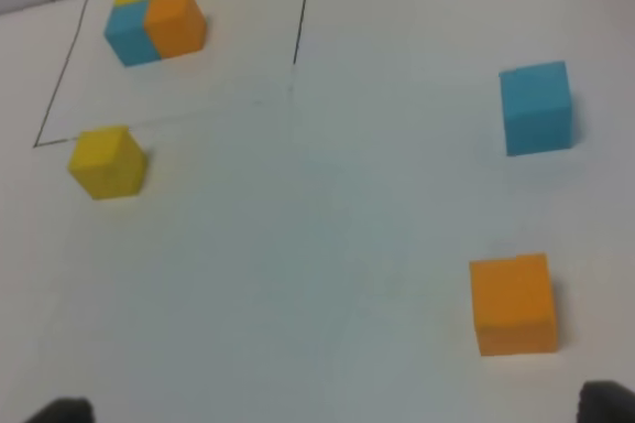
Operator: When the gripper slides sideways to push the orange cube at (x=511, y=289), which side of the gripper leads, right or left, from the camera's view?
Robot: right
Operator: Were the photo printed and hung upside down on a wall, which of the small matte yellow cube at (x=108, y=162) or the orange cube at (x=511, y=289) would be seen nearer the ceiling?
Robot: the orange cube
Operator: Which side of the small matte yellow cube at (x=108, y=162) would you tap to send it toward the middle of the picture, right or left?
Robot: left
Operator: Sweeping your gaze from the left side of the picture, which of the small matte yellow cube at (x=108, y=162) or the orange cube at (x=511, y=289) would you notice earlier?
Robot: the small matte yellow cube
